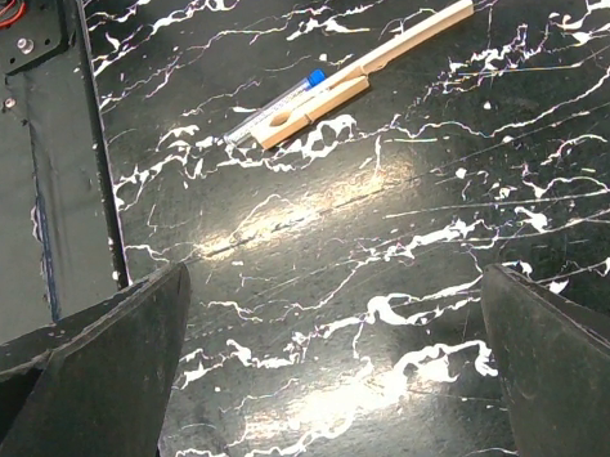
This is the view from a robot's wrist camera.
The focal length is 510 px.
Compute the distance along the gripper's forward axis from the finger tips to the wooden stick at pixel (350, 81).
Options: 8.1 centimetres | 13.1 centimetres | 21.1 centimetres | 34.2 centimetres
21.1 centimetres
Is the robot's tool lined up with the wooden stick at pixel (350, 81), allowing 4 centimetres of error?
Options: Yes | No
No
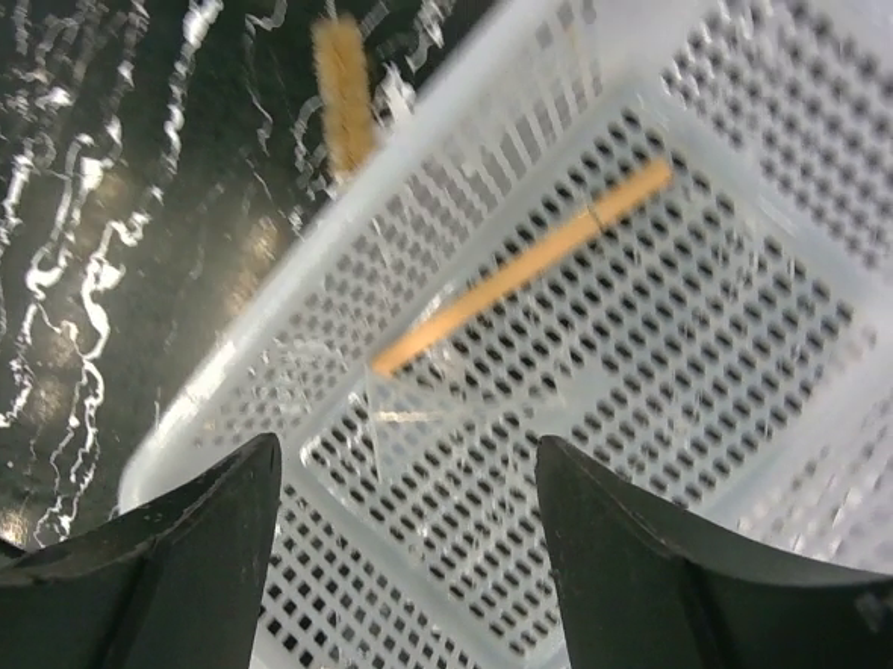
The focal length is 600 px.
Compute the distance along the gripper's forward axis from the finger tips to the thin wooden stick at pixel (648, 180).
Options: 24.7 centimetres | 54.2 centimetres | 36.6 centimetres | 16.7 centimetres
16.7 centimetres
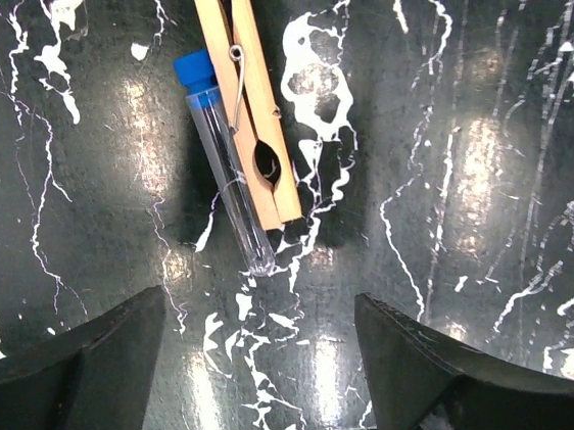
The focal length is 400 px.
Compute the distance along the gripper's forward axis from the finger tips to the blue cap at pixel (195, 72).
Options: 2.3 centimetres | 4.8 centimetres | 1.1 centimetres | 10.2 centimetres
4.8 centimetres
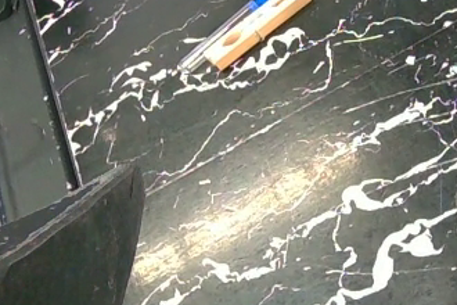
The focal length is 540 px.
Compute the distance along the gripper's forward axis from the finger tips to the wooden stick at pixel (285, 4).
Options: 5.3 centimetres | 23.5 centimetres | 11.1 centimetres
23.5 centimetres
